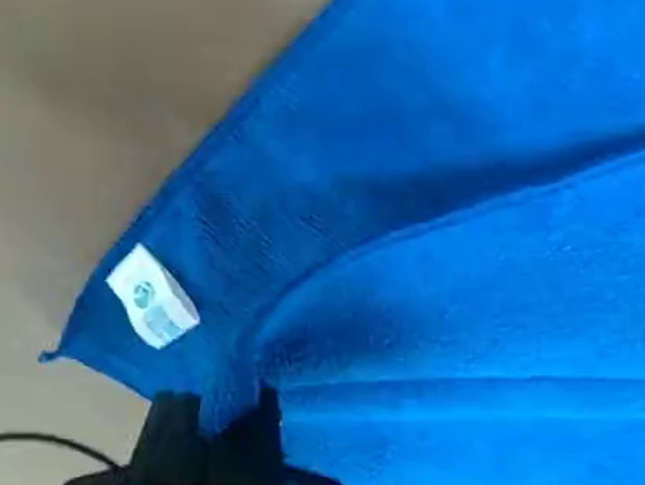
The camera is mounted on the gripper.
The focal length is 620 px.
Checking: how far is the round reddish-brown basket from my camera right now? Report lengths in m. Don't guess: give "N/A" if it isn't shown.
N/A
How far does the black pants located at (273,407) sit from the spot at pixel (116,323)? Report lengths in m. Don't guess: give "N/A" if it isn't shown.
N/A
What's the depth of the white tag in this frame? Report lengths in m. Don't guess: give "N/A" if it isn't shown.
0.215 metres.
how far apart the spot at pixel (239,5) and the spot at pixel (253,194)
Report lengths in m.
0.058 metres.
